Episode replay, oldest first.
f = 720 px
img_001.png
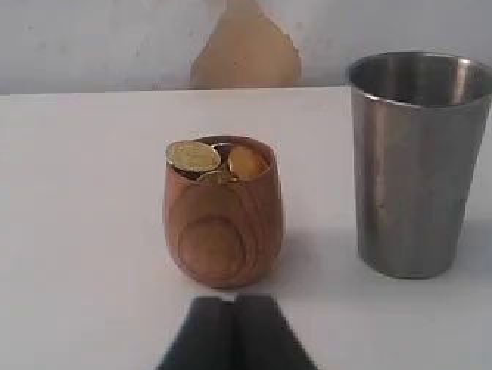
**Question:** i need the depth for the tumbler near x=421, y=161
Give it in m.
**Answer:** 0.408 m from the camera.

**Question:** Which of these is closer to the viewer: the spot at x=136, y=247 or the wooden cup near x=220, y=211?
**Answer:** Should be the wooden cup near x=220, y=211.

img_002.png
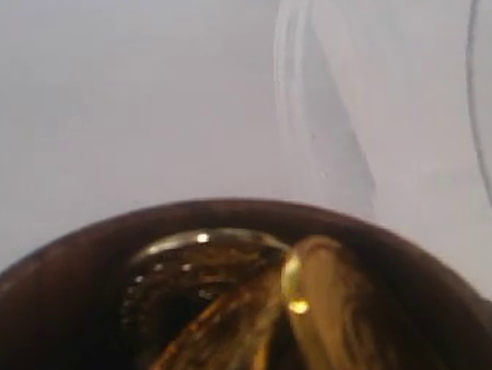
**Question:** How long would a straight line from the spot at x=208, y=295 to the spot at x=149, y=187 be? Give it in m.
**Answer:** I'd say 0.479 m.

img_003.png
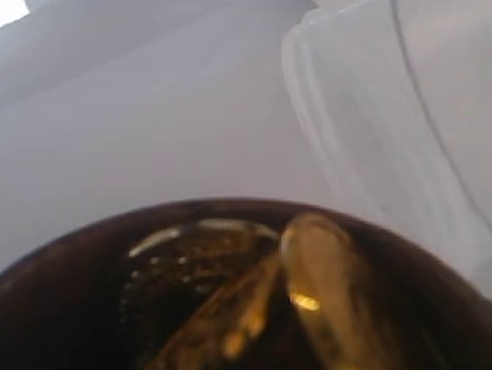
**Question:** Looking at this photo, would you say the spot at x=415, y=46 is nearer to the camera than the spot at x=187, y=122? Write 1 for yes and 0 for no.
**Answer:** 1

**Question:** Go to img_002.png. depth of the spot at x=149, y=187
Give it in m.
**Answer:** Maybe 0.580 m.

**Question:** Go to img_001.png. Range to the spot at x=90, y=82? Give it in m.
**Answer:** Its depth is about 0.746 m.

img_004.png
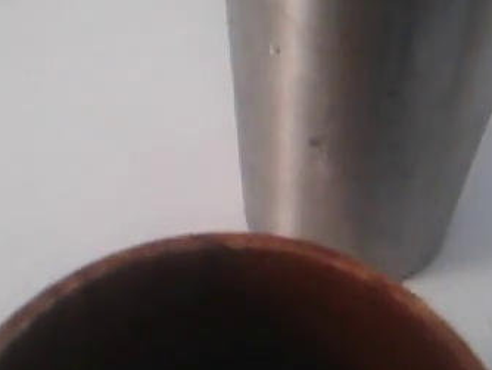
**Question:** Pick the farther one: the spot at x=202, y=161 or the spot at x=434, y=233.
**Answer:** The spot at x=202, y=161 is deeper.

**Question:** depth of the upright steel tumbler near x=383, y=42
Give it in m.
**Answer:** The depth is 0.145 m.

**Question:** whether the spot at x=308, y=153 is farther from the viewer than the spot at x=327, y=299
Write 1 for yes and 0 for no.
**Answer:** 1

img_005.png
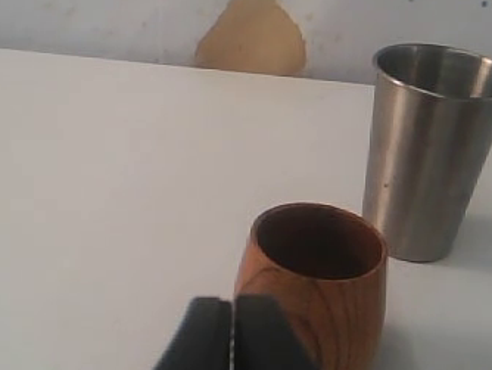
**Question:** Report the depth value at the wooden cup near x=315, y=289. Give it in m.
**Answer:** That's 0.323 m.

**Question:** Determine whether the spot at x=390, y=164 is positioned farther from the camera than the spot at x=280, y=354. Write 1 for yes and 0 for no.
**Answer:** 1

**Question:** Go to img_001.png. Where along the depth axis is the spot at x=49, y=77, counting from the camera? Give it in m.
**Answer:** 0.740 m or so.

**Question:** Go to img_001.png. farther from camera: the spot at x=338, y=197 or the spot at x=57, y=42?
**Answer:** The spot at x=57, y=42 is the more distant one.

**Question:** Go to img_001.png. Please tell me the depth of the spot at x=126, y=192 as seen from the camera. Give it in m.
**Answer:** Close to 0.552 m.

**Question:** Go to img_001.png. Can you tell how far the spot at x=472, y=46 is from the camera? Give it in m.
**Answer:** Roughly 0.758 m.

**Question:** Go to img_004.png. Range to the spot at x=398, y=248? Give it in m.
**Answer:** Its depth is about 0.192 m.

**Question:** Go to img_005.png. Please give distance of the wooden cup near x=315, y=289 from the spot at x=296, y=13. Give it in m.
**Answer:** It comes to 0.464 m.

